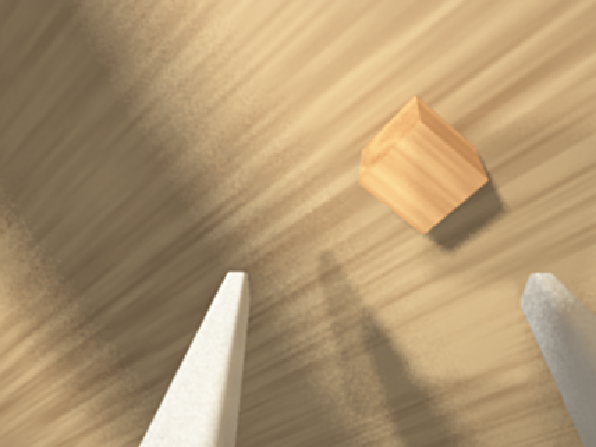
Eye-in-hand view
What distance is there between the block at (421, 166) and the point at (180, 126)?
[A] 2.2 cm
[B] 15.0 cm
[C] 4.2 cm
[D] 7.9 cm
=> D
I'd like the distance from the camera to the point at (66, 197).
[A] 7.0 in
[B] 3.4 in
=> A
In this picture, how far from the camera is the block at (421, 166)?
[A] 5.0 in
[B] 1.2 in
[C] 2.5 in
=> A
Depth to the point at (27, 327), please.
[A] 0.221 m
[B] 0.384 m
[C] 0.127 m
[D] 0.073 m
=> A
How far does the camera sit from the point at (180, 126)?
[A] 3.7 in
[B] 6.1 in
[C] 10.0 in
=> B
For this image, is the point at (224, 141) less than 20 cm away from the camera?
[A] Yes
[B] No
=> A
